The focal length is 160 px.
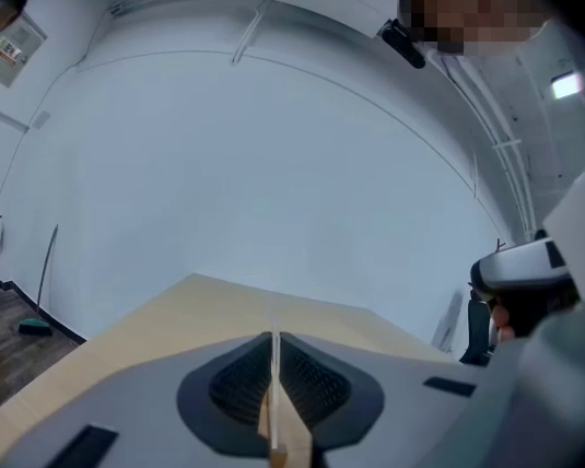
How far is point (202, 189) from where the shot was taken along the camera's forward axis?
695 millimetres

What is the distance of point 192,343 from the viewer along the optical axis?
24.5cm

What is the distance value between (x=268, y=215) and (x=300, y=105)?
674mm

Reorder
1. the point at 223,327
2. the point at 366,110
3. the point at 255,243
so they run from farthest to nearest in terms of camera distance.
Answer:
the point at 366,110 → the point at 255,243 → the point at 223,327

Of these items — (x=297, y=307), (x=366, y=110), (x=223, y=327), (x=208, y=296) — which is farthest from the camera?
(x=366, y=110)

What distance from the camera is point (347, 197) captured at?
2.906 ft

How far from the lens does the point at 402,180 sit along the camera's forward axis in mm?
1010

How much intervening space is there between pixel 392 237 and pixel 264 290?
824 mm

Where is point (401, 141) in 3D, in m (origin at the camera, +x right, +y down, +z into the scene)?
(0.790, -0.670, 1.032)

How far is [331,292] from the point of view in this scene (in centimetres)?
85.3

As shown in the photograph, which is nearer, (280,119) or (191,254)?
(191,254)

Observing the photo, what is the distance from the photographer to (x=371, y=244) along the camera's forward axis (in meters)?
0.923

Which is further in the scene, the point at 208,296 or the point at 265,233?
the point at 265,233

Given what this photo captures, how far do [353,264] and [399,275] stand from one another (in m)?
0.394

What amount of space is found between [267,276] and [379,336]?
0.546 metres

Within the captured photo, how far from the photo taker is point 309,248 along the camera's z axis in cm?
82.3

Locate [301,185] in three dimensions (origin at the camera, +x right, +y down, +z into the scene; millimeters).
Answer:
(45, -243, 819)

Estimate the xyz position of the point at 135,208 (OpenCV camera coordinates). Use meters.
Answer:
(-0.756, -0.148, 0.598)

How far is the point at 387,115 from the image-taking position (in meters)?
1.013

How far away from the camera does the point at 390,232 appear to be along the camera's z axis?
0.966 m

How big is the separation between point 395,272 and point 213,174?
1.187 m

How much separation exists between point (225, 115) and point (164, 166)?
0.407 m

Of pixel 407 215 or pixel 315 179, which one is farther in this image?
pixel 407 215
